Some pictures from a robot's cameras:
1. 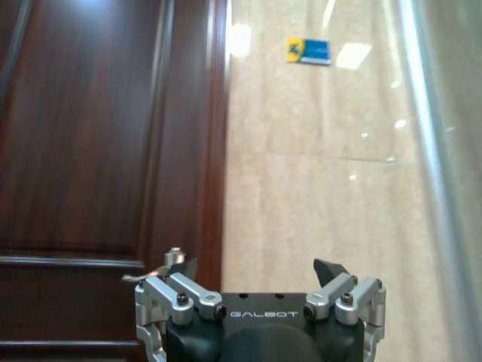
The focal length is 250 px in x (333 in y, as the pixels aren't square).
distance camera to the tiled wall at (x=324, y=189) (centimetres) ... 58.1
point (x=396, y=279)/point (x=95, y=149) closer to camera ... point (x=396, y=279)
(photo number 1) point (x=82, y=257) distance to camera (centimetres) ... 61.3
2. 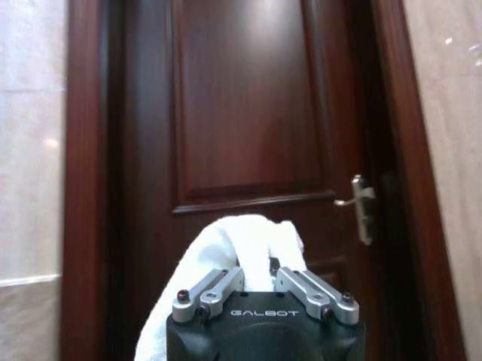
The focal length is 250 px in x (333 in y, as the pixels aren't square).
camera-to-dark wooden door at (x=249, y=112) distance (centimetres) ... 69.6
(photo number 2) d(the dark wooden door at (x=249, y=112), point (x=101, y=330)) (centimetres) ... 51.9
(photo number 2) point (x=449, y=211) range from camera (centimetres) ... 60.5
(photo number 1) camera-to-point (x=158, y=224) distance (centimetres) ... 63.9
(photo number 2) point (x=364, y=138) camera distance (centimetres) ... 71.7
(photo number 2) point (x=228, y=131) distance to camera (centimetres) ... 68.2
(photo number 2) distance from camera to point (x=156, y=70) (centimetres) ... 69.0
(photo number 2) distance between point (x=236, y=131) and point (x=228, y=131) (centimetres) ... 2.5
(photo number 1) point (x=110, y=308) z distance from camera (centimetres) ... 59.1
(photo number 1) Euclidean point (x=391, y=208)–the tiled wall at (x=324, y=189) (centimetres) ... 16.2
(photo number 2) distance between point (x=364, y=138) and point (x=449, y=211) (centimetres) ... 24.8
